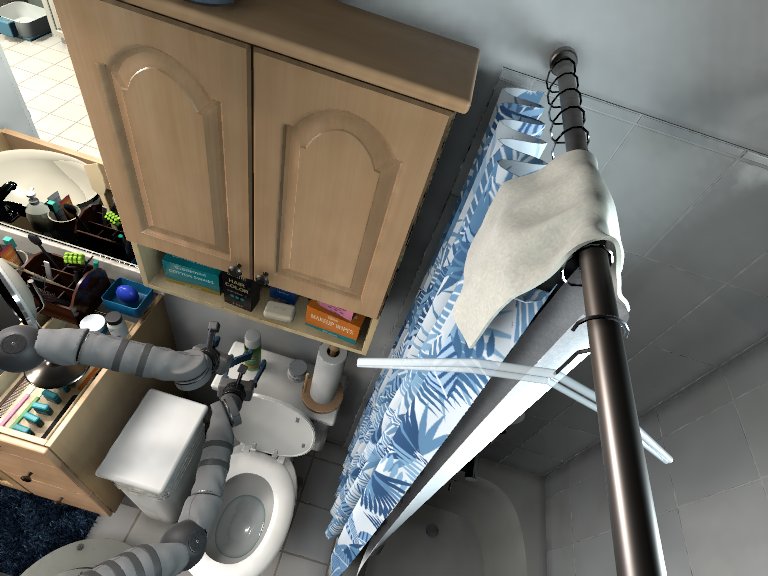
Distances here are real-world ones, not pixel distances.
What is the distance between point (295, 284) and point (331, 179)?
1.044 feet

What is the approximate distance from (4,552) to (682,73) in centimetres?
250.3

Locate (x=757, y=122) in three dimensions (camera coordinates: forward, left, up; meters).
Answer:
(0.754, -0.639, 0.283)

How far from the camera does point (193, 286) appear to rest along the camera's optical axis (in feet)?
3.916

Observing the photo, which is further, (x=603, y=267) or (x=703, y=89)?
(x=703, y=89)

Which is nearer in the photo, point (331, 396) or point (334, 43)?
point (334, 43)

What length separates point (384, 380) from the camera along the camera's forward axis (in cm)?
126.5

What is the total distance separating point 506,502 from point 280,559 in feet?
3.187

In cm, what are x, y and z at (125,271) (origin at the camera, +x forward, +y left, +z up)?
(145.0, 85.2, 5.4)

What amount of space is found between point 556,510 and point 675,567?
641 mm

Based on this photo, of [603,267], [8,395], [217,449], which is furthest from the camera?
[8,395]

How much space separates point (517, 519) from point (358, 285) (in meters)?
1.391

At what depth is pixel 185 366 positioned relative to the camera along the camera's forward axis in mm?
1017

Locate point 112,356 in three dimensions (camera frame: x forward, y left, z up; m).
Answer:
(0.962, 0.593, -0.150)

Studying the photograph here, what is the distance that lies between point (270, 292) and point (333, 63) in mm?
729

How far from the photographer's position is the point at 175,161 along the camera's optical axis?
82.7 centimetres

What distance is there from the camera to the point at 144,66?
0.703 meters

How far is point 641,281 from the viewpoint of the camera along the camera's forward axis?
3.427 feet

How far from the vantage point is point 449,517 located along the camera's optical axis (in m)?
2.011

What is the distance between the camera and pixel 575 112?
59.0cm

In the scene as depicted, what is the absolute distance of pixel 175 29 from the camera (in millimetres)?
644

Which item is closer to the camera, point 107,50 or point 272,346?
point 107,50

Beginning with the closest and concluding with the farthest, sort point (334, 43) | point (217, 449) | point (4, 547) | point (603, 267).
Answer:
point (603, 267) < point (334, 43) < point (217, 449) < point (4, 547)
